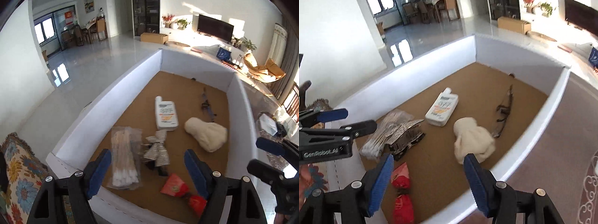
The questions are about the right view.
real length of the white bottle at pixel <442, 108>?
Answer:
I'd put the white bottle at pixel <442, 108> at 3.1 in.
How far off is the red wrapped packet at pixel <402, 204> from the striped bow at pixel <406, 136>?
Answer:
Looks like 4.6 in.
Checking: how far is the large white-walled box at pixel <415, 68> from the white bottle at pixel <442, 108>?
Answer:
Just about 4.8 in.
